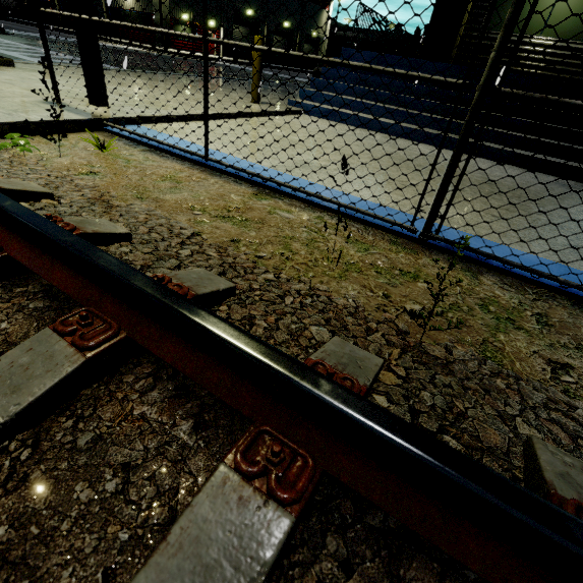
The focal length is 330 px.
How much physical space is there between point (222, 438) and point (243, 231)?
162 centimetres

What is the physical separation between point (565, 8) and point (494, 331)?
1160 centimetres

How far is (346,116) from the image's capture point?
7165 mm

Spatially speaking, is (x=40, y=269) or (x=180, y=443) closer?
(x=180, y=443)

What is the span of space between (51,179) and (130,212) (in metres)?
0.82

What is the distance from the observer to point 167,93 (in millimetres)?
6479

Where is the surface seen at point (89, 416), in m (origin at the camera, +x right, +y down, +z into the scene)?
(-0.61, 0.38, 1.01)

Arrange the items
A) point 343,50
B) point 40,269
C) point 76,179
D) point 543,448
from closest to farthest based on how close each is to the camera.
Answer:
point 543,448 < point 40,269 < point 76,179 < point 343,50

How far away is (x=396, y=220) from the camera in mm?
2830

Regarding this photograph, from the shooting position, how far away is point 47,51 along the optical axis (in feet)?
13.0

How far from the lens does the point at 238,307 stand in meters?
1.51

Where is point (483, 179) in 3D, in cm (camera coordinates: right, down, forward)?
(282, -165, 467)

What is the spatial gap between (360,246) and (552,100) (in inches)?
54.7

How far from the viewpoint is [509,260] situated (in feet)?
7.59

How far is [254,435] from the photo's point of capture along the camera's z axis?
2.83 feet

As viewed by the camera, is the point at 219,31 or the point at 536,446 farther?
the point at 219,31

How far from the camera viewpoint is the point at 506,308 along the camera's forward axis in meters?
1.99

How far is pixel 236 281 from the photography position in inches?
67.9

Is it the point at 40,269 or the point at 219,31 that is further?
the point at 219,31

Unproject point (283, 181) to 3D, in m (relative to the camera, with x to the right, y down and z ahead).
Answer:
(-0.08, -1.11, 3.27)

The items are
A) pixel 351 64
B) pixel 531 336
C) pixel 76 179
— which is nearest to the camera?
pixel 531 336

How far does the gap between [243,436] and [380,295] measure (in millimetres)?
1276

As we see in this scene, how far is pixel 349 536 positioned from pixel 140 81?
911 centimetres
